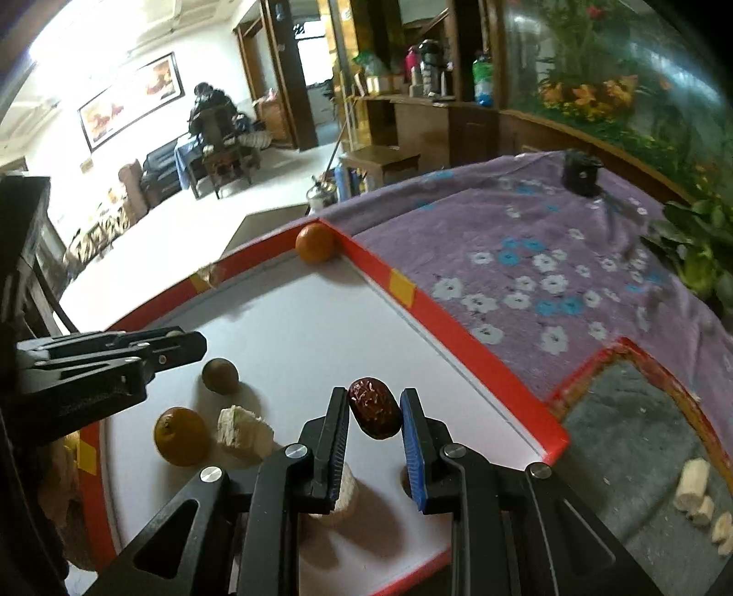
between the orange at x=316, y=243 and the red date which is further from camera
the orange
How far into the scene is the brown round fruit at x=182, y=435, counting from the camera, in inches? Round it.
4 inches
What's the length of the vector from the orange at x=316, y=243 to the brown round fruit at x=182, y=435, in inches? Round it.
7 inches
